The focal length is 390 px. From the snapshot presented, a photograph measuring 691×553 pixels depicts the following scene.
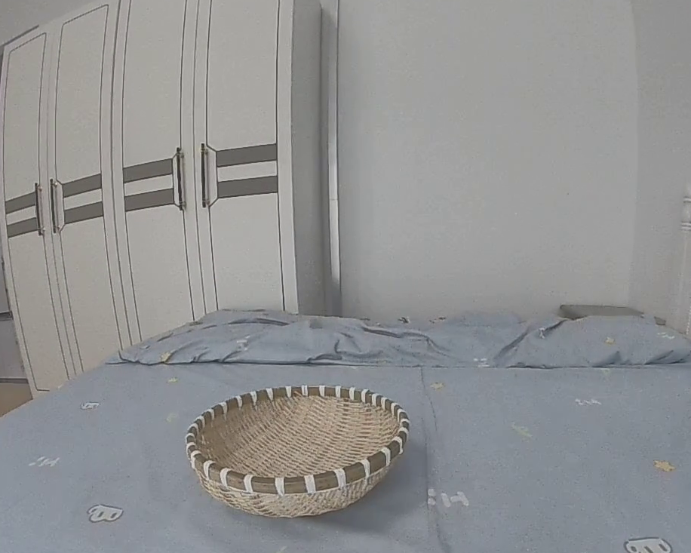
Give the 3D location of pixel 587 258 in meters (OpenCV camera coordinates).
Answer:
(1.218, -0.143, 1.800)

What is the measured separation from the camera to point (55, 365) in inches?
67.93

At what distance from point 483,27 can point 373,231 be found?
3.890 ft

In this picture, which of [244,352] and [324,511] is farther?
[244,352]

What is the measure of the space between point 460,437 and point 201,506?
0.374 metres

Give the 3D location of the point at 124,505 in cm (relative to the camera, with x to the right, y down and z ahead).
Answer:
(-27.9, 25.8, 39.1)

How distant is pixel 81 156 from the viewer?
1596 mm

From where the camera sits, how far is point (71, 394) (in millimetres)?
802

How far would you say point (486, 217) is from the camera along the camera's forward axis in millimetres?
1874

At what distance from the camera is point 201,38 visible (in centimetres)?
148.4

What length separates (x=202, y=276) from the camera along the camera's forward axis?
5.101 ft

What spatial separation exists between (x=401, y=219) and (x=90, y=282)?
57.60 inches

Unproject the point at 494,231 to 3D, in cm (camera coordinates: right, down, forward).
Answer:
(72.3, -24.0, 187.2)

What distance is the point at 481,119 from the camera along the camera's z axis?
185.1 cm

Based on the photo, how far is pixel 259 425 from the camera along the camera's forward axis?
0.550m

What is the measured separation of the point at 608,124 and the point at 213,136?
72.23 inches

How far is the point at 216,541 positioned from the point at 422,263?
171.5 centimetres

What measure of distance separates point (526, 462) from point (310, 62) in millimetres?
1787

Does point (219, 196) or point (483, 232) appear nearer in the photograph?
point (219, 196)

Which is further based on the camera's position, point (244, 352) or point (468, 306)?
point (468, 306)

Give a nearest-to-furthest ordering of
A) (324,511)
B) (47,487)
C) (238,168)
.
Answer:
(324,511)
(47,487)
(238,168)

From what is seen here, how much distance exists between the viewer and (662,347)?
833mm

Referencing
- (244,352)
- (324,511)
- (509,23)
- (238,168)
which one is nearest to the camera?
(324,511)
